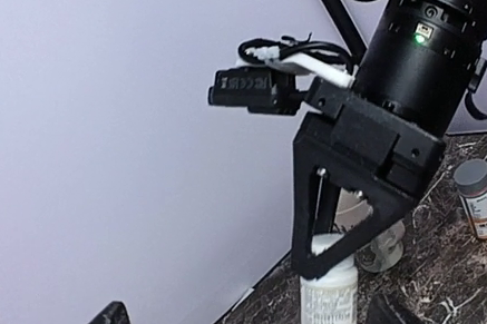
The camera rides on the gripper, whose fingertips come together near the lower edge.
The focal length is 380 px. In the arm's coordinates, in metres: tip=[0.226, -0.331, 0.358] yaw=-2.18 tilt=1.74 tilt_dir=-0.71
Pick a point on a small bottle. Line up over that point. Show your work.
Small bottle: pixel (473, 176)
Spot straight below the gripper: below the image
Gap right in the image ≈ 0.200 m
Gap up in the image ≈ 0.327 m
Image right, in the arm's axes = (cos(yaw), sin(yaw)) = (cos(-2.18), sin(-2.18)) = (-0.572, -0.820)
Image up, in the arm's axes = (-sin(yaw), cos(yaw)) = (0.820, -0.572)
Move = gap right * image right + gap up * image up = 0.200 * (-0.572, -0.820) + 0.327 * (0.820, -0.572) = (0.154, -0.351) m
Goal = tip + move = (0.226, -0.331) + (0.154, -0.351) = (0.380, -0.682) m
Length of the move = sqrt(0.154^2 + (-0.351)^2) = 0.383 m
Already lined up (within 0.02 m)? 0.383 >= 0.02, so no
